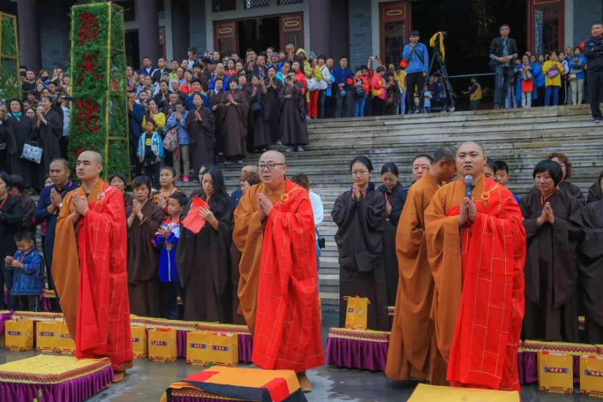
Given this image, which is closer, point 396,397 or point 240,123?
point 396,397

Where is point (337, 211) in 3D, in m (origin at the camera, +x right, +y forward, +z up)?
(0.35, 6.52, -0.10)

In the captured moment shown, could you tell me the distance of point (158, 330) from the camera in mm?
6637

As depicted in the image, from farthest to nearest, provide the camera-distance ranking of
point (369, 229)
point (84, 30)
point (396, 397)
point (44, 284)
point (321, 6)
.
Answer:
point (321, 6), point (84, 30), point (44, 284), point (369, 229), point (396, 397)

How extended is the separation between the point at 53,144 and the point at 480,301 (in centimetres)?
889

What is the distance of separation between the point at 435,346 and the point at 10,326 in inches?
184

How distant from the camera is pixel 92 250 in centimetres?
564

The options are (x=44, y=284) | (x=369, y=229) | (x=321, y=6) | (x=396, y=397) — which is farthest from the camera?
(x=321, y=6)

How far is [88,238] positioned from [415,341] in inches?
111

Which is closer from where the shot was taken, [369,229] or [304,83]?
[369,229]

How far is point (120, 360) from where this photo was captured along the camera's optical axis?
5.80 metres

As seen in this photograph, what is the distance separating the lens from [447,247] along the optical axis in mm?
4637

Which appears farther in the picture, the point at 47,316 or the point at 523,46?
the point at 523,46

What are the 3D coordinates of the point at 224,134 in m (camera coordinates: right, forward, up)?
(-1.38, 12.15, 1.20)

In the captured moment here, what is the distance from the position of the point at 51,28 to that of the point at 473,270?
19538 mm

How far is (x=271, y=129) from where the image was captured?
1282 centimetres

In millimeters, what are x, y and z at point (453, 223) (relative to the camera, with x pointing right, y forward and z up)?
(1034, 4602, -156)

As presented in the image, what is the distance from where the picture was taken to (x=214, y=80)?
42.9ft

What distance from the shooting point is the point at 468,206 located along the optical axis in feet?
14.6

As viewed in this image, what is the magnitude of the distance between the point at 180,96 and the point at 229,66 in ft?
5.49

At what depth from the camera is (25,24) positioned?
63.8ft

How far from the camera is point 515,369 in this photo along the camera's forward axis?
466cm

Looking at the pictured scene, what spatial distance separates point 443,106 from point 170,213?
27.5 ft
